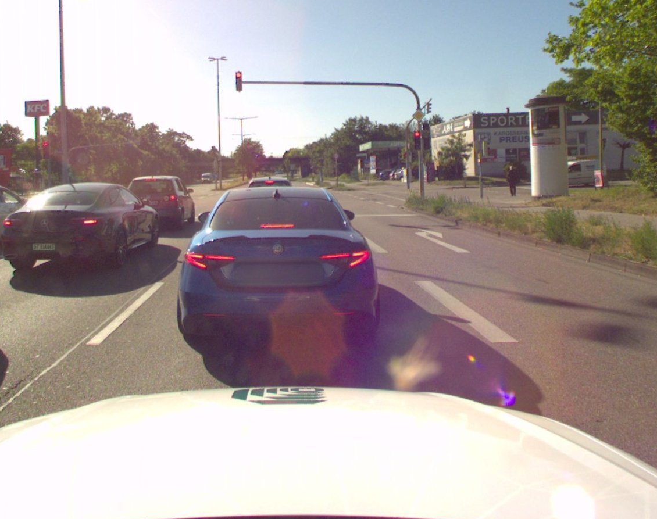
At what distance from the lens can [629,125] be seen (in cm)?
1682

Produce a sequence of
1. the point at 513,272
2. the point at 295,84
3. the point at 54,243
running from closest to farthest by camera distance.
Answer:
the point at 54,243
the point at 513,272
the point at 295,84

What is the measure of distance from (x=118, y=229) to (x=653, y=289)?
7921 mm

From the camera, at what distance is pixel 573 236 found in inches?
442

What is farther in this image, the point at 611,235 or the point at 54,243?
the point at 611,235

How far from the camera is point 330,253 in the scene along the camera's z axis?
4.81m

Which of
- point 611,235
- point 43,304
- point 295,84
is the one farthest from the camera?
point 295,84

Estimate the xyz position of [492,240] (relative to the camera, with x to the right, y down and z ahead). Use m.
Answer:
(3.68, -0.51, 13.50)

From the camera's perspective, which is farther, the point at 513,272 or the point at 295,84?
the point at 295,84

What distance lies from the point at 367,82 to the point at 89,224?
18132mm

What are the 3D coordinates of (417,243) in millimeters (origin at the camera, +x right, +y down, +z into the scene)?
(1890, -418, 12872)

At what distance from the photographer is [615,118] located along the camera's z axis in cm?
1681

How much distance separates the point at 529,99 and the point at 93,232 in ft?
64.2

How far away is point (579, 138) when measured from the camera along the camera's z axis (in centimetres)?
5656

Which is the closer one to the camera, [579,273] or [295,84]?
[579,273]

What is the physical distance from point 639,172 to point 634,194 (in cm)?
72

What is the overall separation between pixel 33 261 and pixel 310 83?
1715 centimetres

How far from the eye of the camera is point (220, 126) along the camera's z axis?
2344 inches

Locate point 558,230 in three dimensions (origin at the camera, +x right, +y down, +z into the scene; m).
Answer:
(4.42, -0.63, 11.65)

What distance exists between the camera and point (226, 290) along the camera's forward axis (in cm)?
464

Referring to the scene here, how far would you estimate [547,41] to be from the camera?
83.3 feet

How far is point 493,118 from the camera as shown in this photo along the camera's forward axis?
55155 mm

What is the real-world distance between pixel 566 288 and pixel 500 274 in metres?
1.21
